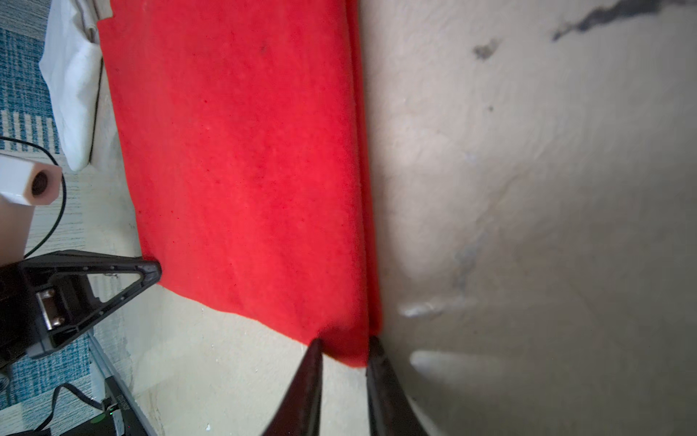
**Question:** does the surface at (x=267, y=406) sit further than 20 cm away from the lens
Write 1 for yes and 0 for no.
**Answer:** 0

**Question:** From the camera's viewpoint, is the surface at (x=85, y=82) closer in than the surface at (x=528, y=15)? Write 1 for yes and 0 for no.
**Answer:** 0

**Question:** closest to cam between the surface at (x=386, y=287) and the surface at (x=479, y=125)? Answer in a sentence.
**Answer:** In this photo, of the surface at (x=386, y=287) and the surface at (x=479, y=125), the one closer to the camera is the surface at (x=479, y=125).

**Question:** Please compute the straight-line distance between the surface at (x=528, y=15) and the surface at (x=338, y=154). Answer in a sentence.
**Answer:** The distance of the surface at (x=528, y=15) from the surface at (x=338, y=154) is about 6.1 cm.

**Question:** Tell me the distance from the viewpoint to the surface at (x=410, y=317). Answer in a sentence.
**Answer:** Measured from the camera, the surface at (x=410, y=317) is 8.8 cm away.

